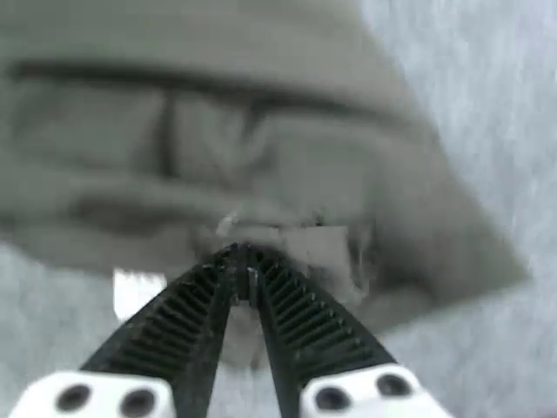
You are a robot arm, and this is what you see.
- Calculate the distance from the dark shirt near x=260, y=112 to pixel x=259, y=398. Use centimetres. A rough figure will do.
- Estimated: 15cm.
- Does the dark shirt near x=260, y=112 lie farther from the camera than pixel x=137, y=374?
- yes
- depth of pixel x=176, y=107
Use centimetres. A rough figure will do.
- Maybe 14cm.
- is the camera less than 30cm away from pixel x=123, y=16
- yes
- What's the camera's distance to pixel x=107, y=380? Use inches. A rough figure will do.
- Roughly 3in.
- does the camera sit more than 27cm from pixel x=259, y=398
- no
